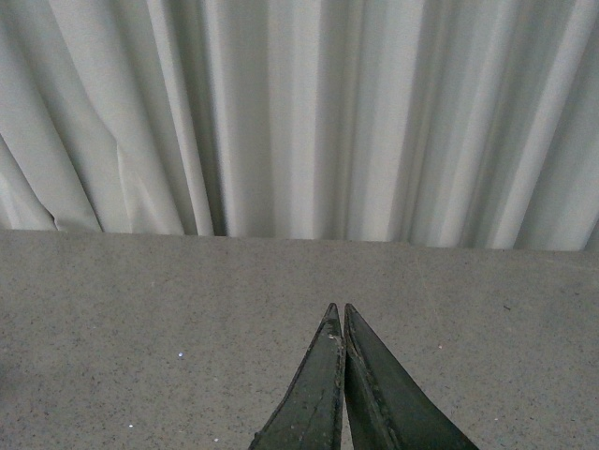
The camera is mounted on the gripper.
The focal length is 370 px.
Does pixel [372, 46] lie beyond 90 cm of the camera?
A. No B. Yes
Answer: A
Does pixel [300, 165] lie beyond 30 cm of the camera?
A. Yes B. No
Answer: A
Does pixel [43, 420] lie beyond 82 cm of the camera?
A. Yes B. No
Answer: B
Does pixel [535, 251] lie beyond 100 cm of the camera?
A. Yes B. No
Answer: B
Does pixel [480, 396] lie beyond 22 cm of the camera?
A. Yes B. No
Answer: A
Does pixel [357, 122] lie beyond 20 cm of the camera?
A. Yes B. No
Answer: A
